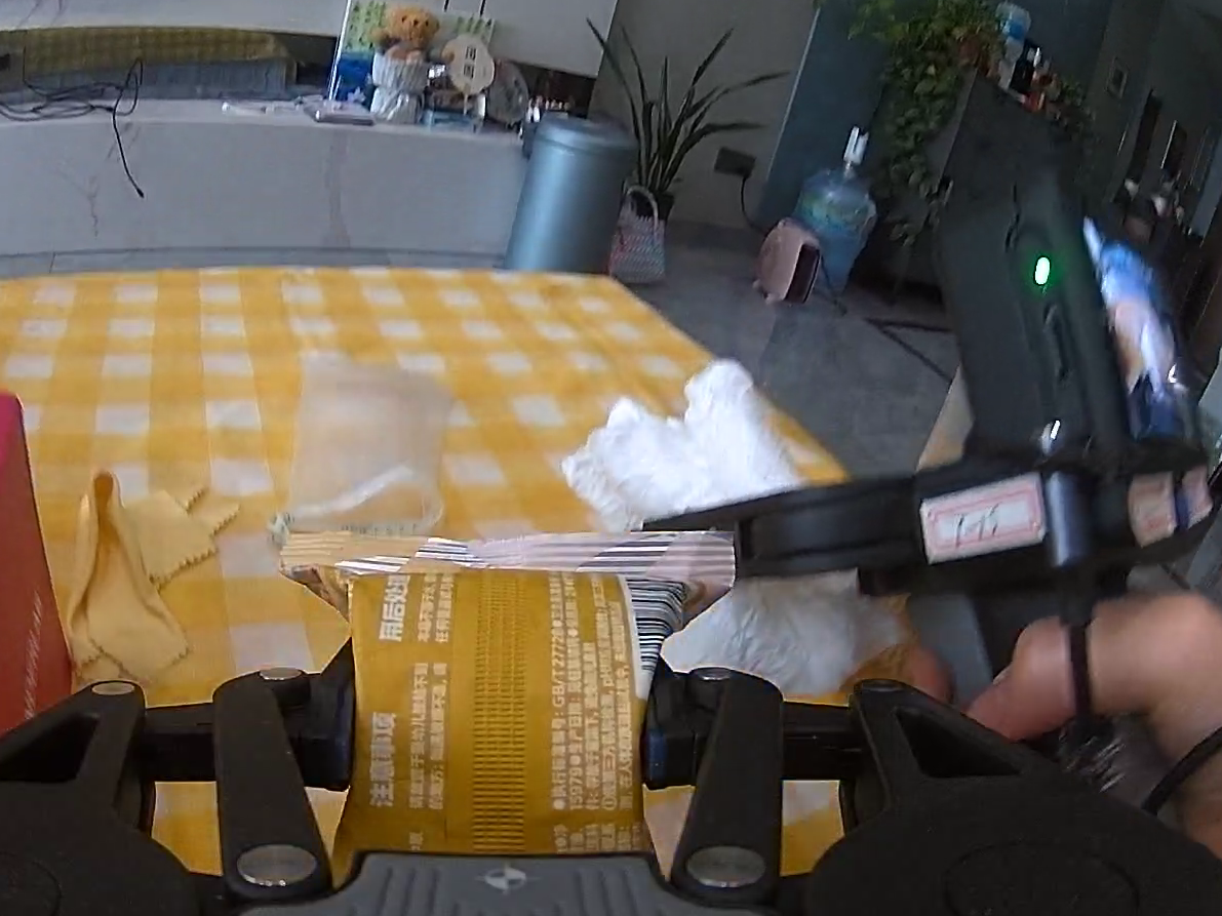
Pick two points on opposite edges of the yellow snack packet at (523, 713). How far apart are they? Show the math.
Physical span ≈ 4.0 cm
Edge pixels: (356, 718), (641, 710)
Span in the image = √((641 − 356)² + (718 − 710)²) = 285 px
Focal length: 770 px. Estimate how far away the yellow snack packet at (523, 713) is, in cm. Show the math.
Depth = focal length × physical span ÷ span in the image = 770 × 4.0 ÷ 285 = 10.8 cm
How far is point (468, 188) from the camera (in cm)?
164.0
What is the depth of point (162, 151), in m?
1.321
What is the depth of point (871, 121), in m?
2.202
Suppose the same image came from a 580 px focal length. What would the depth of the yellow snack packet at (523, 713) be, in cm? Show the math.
Depth = focal length × physical span ÷ span in the image = 580 × 4.0 ÷ 285 = 8.1 cm
